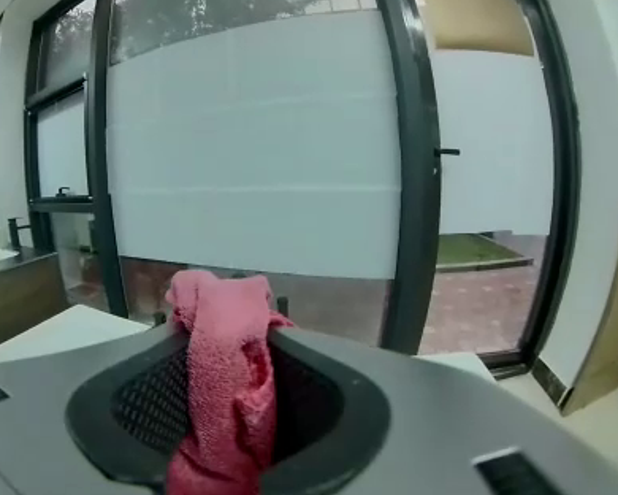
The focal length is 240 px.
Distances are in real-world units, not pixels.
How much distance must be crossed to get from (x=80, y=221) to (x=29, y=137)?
809 mm

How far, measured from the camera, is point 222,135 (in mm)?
945

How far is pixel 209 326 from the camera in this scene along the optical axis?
0.08 metres

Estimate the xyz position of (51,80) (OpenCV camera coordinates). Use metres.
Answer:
(-1.731, -1.143, 0.752)

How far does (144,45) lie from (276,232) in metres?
1.25

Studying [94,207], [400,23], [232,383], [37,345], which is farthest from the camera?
[94,207]

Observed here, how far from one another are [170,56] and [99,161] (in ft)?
2.34

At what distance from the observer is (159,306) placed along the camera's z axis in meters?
1.26

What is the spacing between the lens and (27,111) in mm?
752

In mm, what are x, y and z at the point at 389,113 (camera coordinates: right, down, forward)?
(363, -541, 924)

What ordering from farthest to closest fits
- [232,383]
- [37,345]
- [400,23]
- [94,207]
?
[94,207] > [400,23] > [37,345] > [232,383]

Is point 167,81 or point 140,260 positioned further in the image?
point 140,260

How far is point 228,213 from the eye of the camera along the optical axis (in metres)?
1.05

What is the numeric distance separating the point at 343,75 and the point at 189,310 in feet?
3.61

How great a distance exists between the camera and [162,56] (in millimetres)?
806

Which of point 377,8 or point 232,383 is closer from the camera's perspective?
point 232,383

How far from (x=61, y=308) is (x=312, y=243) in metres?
1.33

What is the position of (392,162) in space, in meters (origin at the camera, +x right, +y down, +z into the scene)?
(0.363, -0.343, 0.985)

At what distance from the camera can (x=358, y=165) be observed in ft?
3.25

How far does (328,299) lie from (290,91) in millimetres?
968

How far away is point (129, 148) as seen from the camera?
0.95m

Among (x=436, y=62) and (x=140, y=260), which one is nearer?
(x=436, y=62)

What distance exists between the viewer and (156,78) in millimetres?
841
